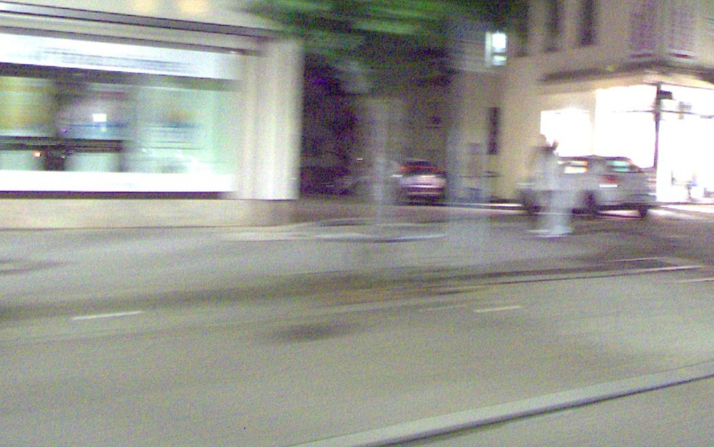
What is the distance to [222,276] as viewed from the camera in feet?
24.3

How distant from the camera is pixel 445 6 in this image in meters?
6.23

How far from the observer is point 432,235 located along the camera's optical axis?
10569 mm

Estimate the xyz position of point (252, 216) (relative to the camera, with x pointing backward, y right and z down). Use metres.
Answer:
(-11.89, -1.71, -0.14)

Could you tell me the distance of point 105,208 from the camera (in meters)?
11.1

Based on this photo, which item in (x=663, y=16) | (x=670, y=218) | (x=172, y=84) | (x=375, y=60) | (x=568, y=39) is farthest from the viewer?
(x=568, y=39)

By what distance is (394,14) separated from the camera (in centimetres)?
630

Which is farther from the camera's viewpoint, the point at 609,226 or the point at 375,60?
the point at 609,226

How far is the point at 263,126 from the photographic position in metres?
11.7

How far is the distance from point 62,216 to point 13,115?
1636 mm

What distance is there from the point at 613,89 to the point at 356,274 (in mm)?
18331

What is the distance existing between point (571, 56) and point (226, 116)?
45.1 feet

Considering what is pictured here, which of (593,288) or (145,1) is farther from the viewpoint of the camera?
(145,1)

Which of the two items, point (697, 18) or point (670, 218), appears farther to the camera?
point (697, 18)

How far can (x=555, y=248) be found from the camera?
9.85 meters

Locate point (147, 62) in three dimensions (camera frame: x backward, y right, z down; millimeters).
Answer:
(-11013, -3212, -2394)

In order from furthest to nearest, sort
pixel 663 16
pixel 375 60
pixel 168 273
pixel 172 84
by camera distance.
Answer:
pixel 663 16 > pixel 172 84 > pixel 168 273 > pixel 375 60

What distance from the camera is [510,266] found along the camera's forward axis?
8272mm

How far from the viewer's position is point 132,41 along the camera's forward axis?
35.8 feet

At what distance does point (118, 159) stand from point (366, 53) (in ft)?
24.0

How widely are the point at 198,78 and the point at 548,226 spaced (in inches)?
247

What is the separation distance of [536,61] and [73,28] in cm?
1649

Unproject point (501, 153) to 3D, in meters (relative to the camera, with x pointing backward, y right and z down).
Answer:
(-25.43, 5.33, -2.46)
